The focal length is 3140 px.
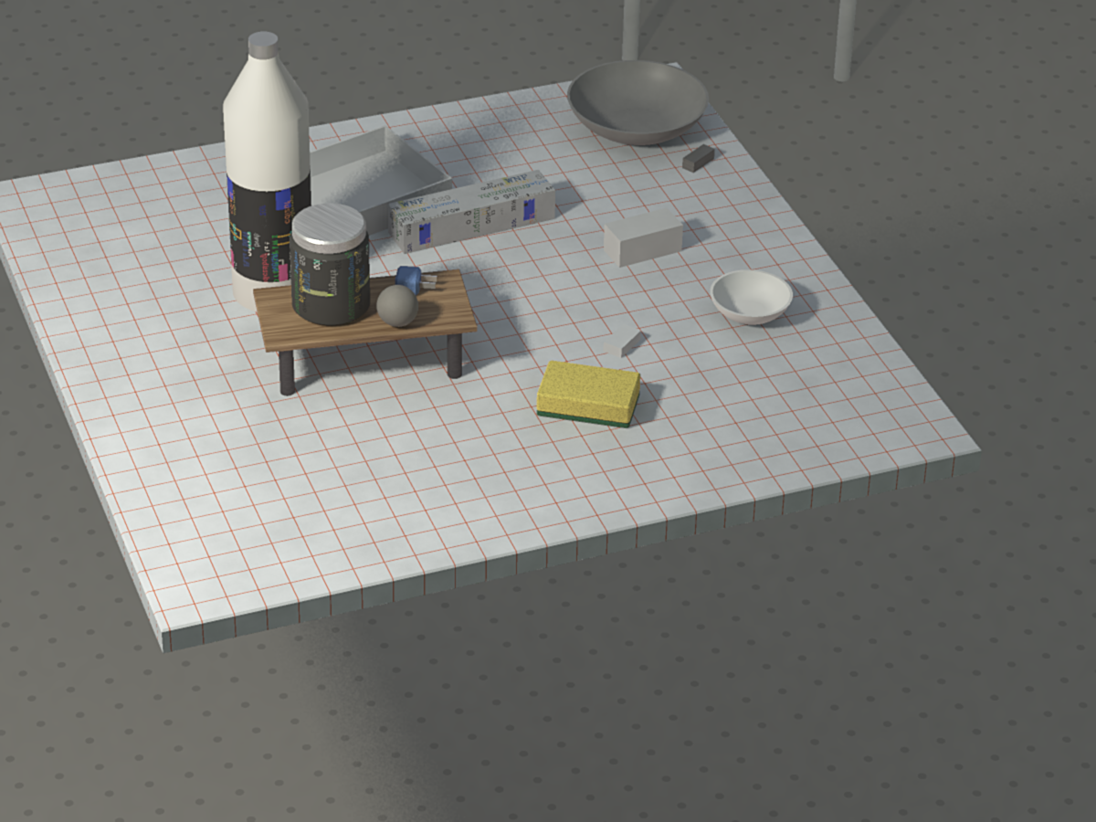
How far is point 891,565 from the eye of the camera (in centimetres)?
450.0

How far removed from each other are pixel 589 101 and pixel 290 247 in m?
0.62

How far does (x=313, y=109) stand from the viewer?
5.47m

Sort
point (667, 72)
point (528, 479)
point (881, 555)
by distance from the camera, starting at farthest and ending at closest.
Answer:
1. point (881, 555)
2. point (667, 72)
3. point (528, 479)

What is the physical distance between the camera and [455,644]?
4.35 m

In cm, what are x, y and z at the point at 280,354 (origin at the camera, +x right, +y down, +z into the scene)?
(-27.3, -5.7, 320.7)

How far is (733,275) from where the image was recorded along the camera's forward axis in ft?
11.11

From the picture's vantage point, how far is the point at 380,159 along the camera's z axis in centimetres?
359.9

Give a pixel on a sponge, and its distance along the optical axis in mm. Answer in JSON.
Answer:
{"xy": [588, 394], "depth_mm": 3201}

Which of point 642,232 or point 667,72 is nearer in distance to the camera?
point 642,232

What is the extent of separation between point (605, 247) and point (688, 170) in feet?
0.64

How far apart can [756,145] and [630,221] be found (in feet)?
6.53

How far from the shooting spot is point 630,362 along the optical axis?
3.29 metres

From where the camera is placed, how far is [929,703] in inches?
167.96

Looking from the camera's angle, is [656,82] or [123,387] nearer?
[123,387]

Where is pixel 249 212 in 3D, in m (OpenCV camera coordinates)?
(-0.312, -0.208, 3.282)

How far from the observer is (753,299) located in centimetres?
338.5

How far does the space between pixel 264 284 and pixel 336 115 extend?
7.088 ft
